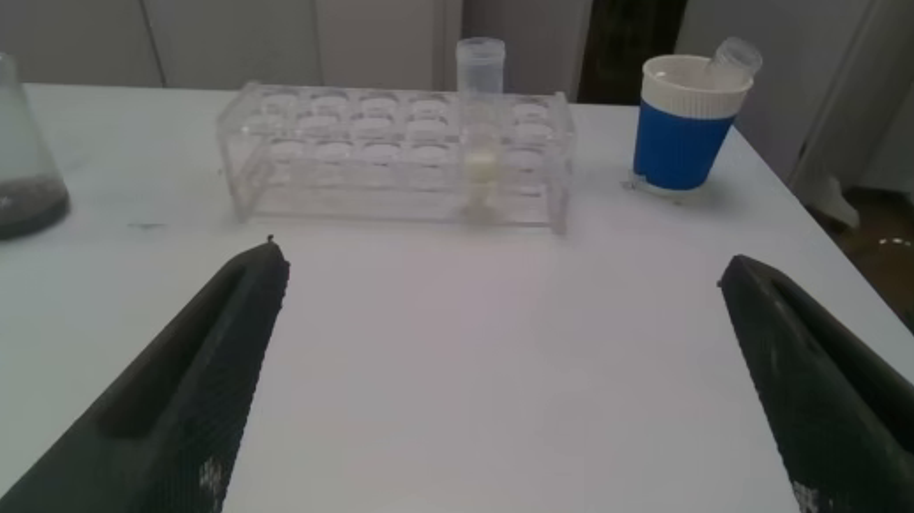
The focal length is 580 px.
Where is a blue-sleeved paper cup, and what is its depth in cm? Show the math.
Position in the image: (690, 108)
Edges: (649, 187), (705, 58)
Span in pixels = sqrt((705 - 649)^2 + (187 - 58)^2) = 141 px
Actual span ≈ 10.7 cm
Distance from the camera = focal length * actual span / span in pixels = 580 * 10.7 / 141 = 44.0 cm
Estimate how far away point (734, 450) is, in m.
0.28
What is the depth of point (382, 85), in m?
1.22
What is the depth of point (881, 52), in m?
1.42
